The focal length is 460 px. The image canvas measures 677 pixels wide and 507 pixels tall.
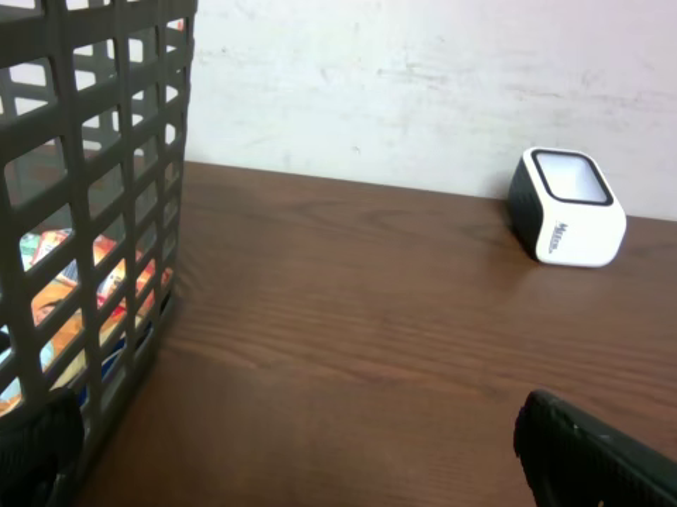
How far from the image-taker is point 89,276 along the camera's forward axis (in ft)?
0.56

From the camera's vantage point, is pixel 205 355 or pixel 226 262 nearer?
pixel 205 355

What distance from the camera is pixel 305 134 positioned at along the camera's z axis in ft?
1.93

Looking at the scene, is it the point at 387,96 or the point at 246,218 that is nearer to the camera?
the point at 246,218

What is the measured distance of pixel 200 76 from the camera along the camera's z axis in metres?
0.55

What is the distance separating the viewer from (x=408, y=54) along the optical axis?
1.768 feet

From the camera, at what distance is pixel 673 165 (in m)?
0.61

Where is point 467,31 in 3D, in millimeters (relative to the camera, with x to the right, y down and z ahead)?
(143, -250, 527)

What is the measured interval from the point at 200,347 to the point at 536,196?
1.209 ft

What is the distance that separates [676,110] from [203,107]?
1.862ft

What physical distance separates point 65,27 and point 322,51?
45.5 centimetres

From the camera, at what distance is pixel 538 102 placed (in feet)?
1.86

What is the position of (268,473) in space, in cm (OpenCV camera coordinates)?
(-4.0, 12.5, 25.5)

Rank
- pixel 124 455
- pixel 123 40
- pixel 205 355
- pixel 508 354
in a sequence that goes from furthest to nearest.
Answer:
1. pixel 508 354
2. pixel 205 355
3. pixel 124 455
4. pixel 123 40

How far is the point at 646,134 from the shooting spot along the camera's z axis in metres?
0.59

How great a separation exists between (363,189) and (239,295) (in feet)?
0.88

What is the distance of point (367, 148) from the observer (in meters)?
0.60

